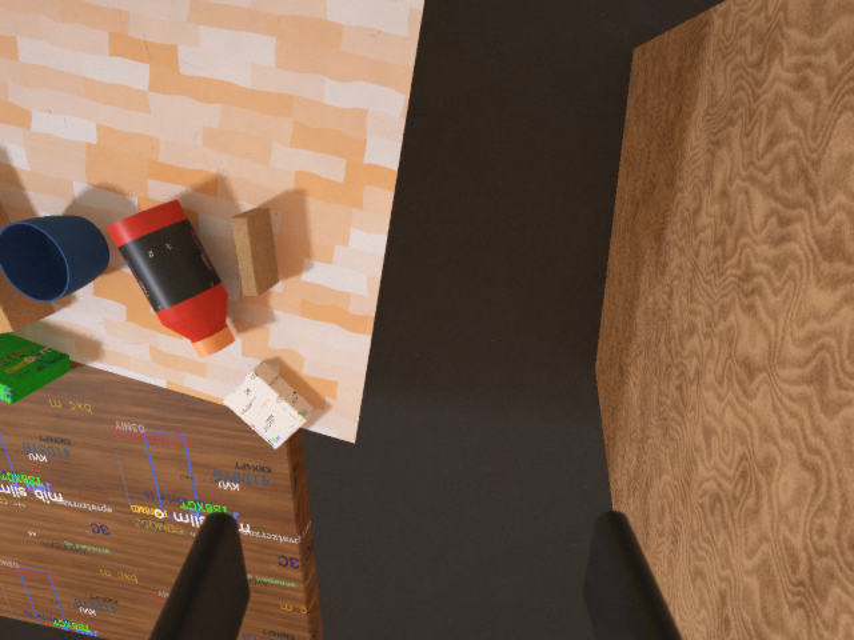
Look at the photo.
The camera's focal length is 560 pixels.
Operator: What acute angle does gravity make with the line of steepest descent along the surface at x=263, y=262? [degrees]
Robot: 0 degrees
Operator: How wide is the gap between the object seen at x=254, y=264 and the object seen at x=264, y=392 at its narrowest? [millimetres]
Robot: 71 millimeters
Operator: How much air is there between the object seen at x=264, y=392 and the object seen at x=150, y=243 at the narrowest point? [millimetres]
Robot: 28 millimeters
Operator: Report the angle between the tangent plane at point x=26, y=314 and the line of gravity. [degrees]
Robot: 0 degrees
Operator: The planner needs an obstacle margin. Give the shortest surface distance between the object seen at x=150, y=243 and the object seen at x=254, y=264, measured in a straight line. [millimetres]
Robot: 23 millimeters
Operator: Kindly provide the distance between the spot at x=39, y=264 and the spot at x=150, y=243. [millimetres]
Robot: 140 millimeters
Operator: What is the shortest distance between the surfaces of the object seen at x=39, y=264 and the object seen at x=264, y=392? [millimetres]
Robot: 141 millimeters
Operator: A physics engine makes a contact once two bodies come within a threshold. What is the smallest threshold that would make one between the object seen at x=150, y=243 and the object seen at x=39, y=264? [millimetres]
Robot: 37 millimeters
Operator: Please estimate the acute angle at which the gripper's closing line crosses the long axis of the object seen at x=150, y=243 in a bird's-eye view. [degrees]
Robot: 67 degrees
